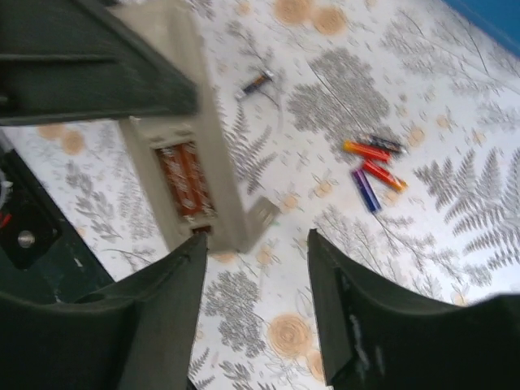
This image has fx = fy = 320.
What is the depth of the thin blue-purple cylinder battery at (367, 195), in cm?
28.7
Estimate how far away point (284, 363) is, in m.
0.302
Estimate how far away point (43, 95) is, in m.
0.123
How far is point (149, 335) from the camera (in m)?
0.073
